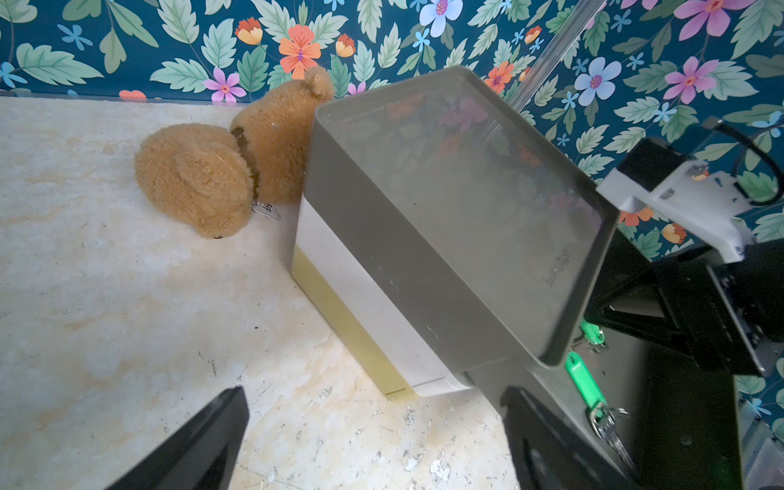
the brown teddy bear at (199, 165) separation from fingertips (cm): 26
